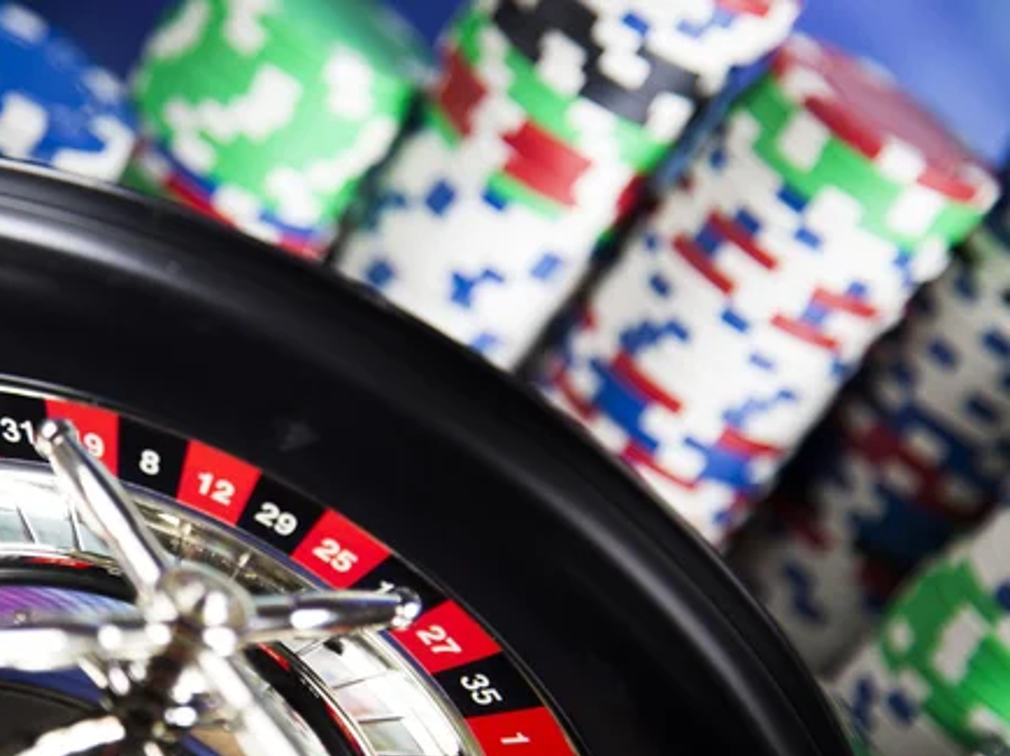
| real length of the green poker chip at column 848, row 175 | 39 mm |
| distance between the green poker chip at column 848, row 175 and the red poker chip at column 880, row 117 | 14 mm |
